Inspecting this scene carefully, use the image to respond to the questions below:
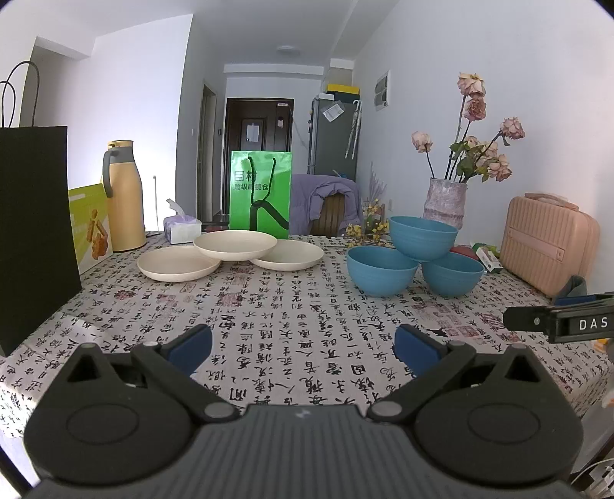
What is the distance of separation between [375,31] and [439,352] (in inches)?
142.23

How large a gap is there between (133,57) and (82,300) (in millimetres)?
3488

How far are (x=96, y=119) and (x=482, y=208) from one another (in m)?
3.94

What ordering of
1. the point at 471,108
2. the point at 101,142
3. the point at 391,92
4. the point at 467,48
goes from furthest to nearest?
the point at 101,142 > the point at 391,92 > the point at 467,48 > the point at 471,108

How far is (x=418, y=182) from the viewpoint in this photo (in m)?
1.85

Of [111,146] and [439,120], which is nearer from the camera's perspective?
[111,146]

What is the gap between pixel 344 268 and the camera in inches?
29.03

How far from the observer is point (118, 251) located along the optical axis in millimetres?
732

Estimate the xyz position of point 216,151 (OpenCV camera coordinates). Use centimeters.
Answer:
(-153.9, -183.1, 463.3)

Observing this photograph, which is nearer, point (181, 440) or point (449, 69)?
point (181, 440)

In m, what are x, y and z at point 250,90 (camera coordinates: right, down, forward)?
(-1.032, -3.141, 4.762)

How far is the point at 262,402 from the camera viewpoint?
29.8 cm

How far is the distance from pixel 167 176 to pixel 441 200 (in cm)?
294.2

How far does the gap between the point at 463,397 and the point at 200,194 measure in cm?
450.5

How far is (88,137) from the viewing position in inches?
102.12

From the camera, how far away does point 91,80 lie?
7.697ft

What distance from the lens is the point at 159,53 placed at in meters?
2.39

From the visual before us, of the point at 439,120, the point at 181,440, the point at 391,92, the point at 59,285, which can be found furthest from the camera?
the point at 391,92

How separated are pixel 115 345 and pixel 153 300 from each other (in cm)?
15.6

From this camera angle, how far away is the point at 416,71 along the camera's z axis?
171.1cm

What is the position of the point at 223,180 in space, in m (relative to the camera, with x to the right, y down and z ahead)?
(-1.513, -1.415, 5.149)

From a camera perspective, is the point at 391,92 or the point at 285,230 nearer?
the point at 285,230

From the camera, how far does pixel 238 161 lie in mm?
805
